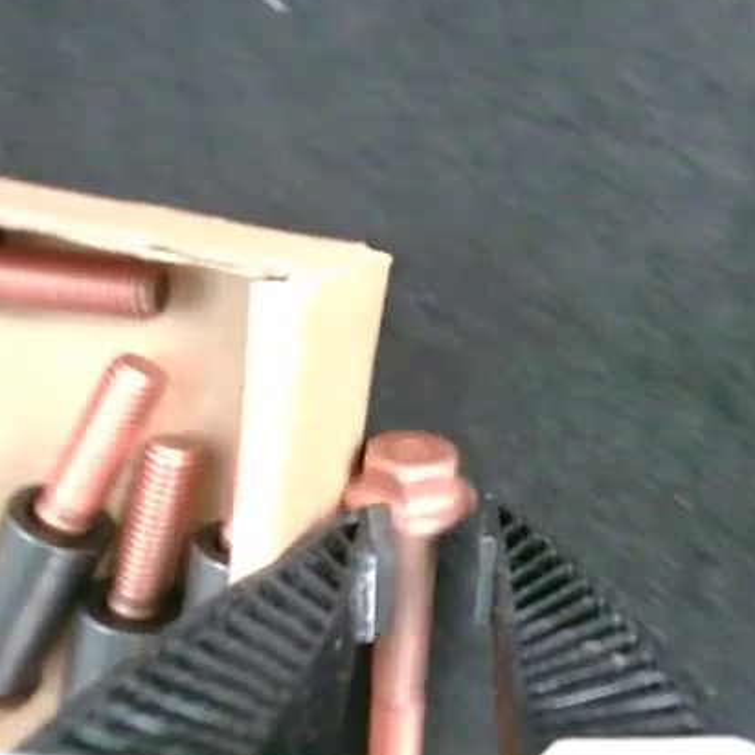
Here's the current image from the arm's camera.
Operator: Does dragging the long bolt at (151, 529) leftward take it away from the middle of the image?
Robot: yes
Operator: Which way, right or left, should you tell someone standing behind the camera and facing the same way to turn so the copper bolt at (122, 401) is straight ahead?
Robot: left
